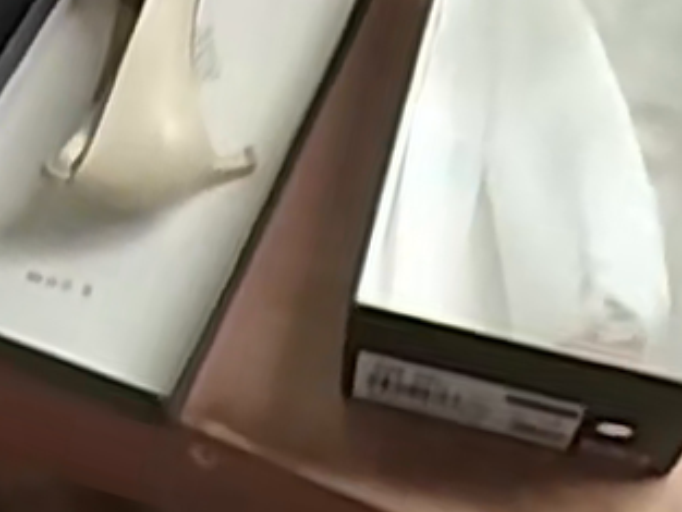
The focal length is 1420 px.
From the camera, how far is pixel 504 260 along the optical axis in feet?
2.340

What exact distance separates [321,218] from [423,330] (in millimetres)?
111

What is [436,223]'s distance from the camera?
726 mm

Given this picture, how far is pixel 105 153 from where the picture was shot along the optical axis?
0.678m

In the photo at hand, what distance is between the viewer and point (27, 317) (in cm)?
69.5

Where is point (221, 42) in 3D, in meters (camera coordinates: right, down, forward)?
(-0.066, -0.117, 0.773)

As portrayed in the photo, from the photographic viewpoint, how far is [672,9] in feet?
2.289

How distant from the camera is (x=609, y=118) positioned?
65.2 centimetres

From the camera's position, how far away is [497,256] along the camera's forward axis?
0.718 m

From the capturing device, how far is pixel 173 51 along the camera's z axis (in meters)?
0.711

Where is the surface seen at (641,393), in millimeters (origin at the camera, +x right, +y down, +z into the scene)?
(129, 59, 645)

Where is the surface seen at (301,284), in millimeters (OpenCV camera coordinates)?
(-20, 14, 714)

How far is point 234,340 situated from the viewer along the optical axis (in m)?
0.694
